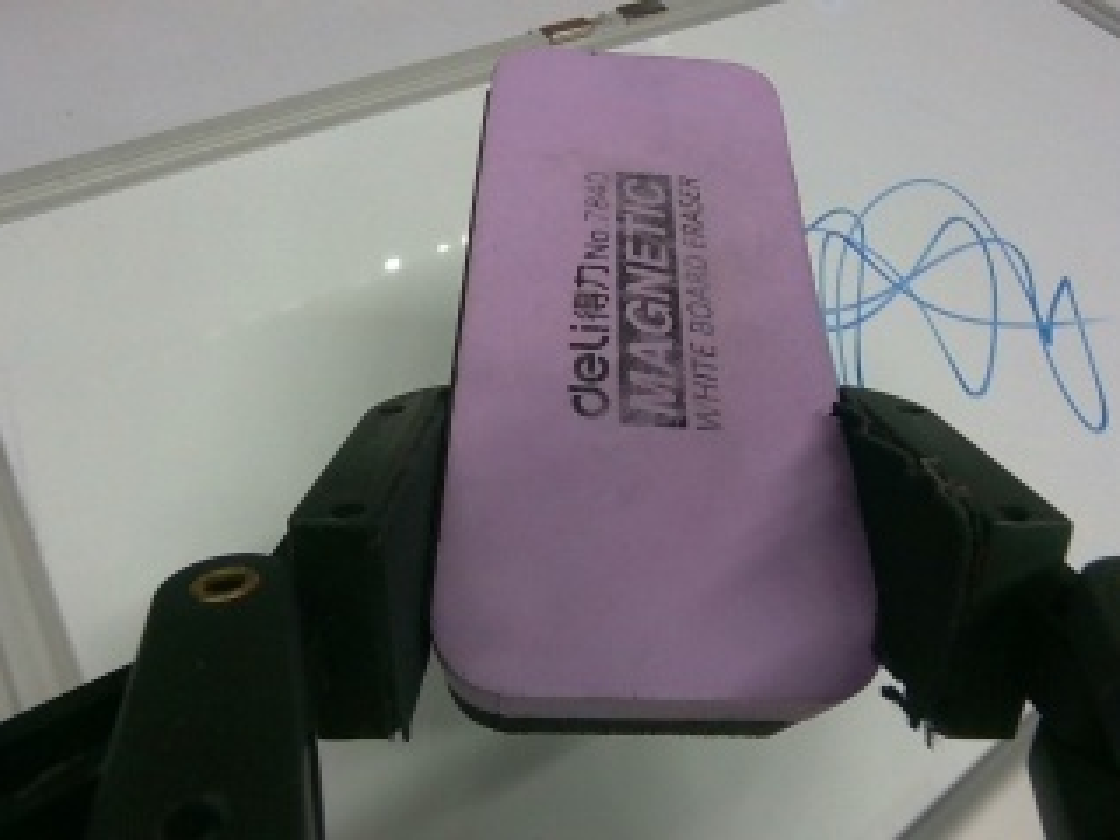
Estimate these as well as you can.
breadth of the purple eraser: 0.045 m
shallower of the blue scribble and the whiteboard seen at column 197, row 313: the whiteboard
